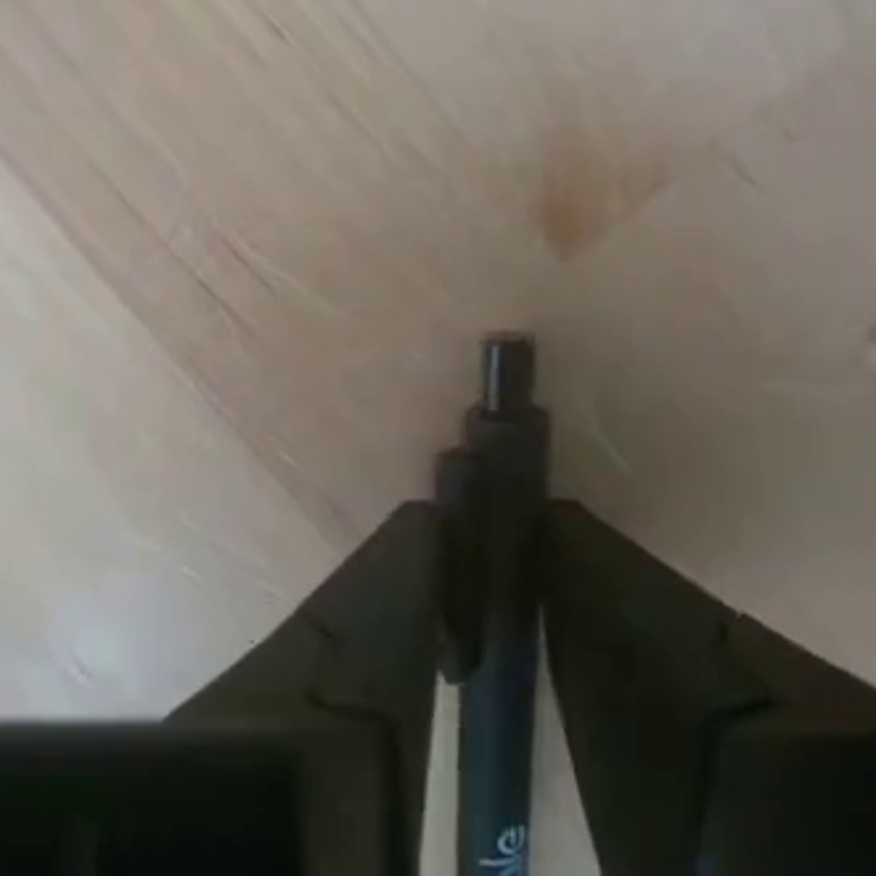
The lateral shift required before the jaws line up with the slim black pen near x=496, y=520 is 2 millimetres left.
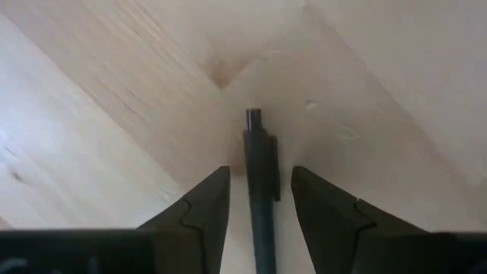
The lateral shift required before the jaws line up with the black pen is 4 millimetres left.
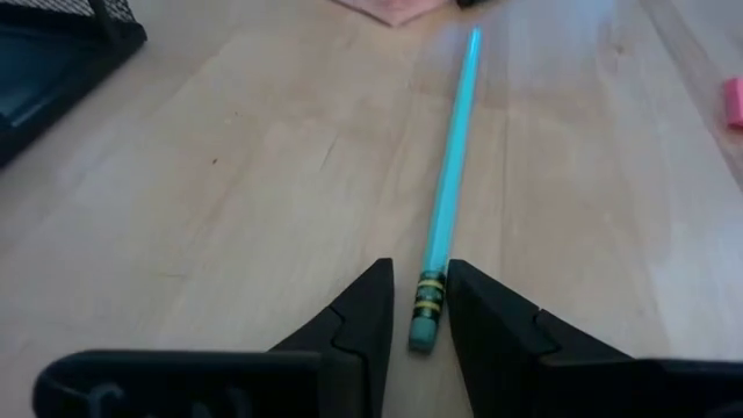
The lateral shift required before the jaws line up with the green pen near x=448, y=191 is 11 millimetres right.
